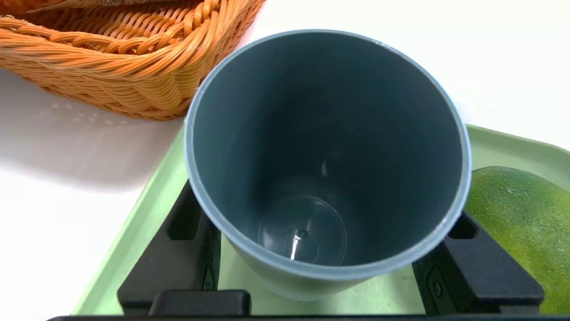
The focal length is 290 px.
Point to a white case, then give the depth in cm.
not in the image

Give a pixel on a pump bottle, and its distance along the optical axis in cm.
no pump bottle in this image

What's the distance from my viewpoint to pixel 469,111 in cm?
22.1

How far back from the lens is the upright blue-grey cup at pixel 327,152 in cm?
14.1

